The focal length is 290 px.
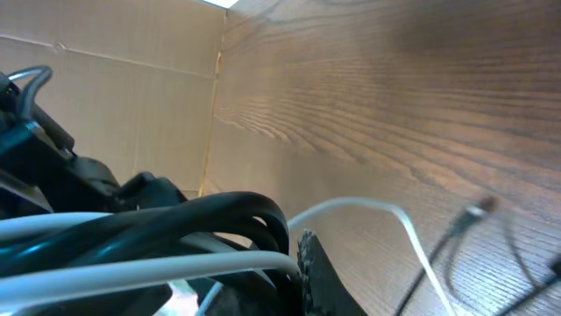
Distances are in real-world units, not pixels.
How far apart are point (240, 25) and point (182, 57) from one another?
216 mm

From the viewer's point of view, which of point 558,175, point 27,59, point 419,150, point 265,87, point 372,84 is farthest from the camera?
point 27,59

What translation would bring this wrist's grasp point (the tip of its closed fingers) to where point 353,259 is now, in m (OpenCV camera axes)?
(0.095, 0.094, 0.261)

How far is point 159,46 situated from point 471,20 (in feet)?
2.613

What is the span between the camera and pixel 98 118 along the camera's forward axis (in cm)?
78.9

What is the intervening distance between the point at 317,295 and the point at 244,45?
2.475ft

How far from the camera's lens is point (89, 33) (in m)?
0.739

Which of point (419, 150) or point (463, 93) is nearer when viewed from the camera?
point (463, 93)

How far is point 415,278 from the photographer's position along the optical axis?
0.282 meters

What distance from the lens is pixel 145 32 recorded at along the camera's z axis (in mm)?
799

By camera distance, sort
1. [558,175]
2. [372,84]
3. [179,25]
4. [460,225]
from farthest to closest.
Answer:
[179,25]
[372,84]
[460,225]
[558,175]

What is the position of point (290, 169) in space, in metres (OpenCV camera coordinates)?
(0.022, 0.023, 0.499)

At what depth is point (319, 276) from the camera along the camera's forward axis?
6.9 centimetres

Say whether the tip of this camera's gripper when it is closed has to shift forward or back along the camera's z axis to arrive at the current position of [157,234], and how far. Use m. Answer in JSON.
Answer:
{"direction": "back", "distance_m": 0.027}

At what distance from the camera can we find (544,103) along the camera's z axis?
0.204 metres

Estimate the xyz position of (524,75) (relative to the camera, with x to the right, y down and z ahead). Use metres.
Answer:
(0.189, -0.062, 0.215)

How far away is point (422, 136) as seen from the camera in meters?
0.285

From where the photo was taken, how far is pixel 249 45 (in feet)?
2.323

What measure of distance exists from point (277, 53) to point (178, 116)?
455 millimetres

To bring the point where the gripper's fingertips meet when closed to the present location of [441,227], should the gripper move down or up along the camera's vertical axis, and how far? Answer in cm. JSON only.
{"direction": "down", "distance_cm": 3.1}

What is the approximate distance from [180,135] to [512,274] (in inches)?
34.03

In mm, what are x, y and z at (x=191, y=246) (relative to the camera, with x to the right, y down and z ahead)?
(-23, 24, 75)

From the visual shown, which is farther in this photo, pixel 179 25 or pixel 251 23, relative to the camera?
pixel 179 25

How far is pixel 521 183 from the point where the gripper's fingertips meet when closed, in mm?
219

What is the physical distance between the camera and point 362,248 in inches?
13.54

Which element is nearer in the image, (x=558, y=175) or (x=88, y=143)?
(x=558, y=175)

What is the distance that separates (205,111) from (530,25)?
0.835m
